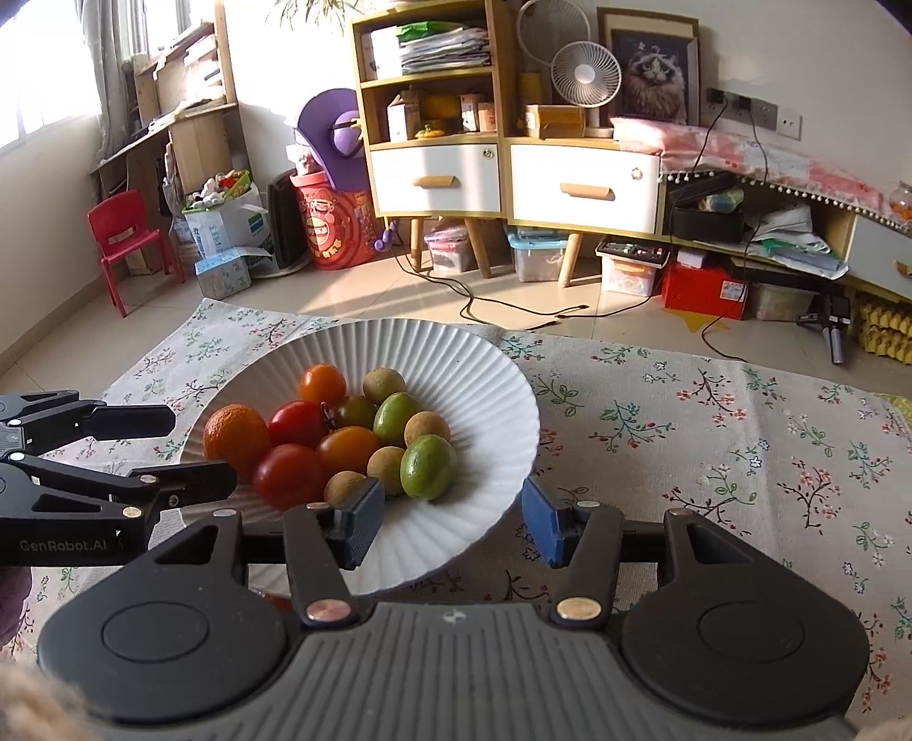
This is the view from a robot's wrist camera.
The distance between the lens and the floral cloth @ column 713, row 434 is 23.6 centimetres.
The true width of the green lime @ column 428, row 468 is 2.7 centimetres.
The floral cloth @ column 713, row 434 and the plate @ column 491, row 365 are 15.3 centimetres apart.
